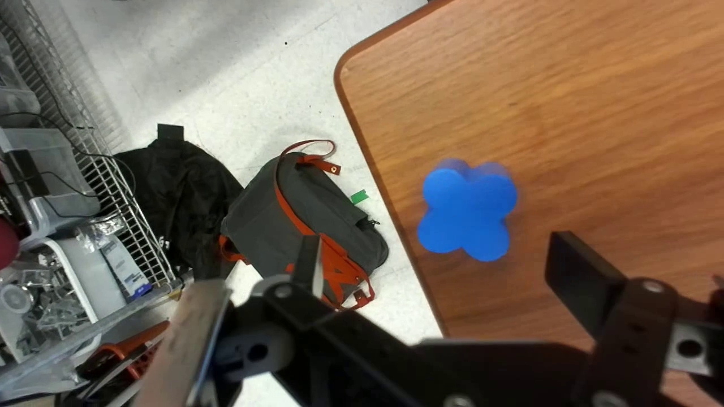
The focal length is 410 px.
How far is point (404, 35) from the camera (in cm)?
19.9
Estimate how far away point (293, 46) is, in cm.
95.4
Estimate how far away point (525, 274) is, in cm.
21.1
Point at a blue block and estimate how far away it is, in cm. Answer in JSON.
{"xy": [466, 215], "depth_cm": 16.8}
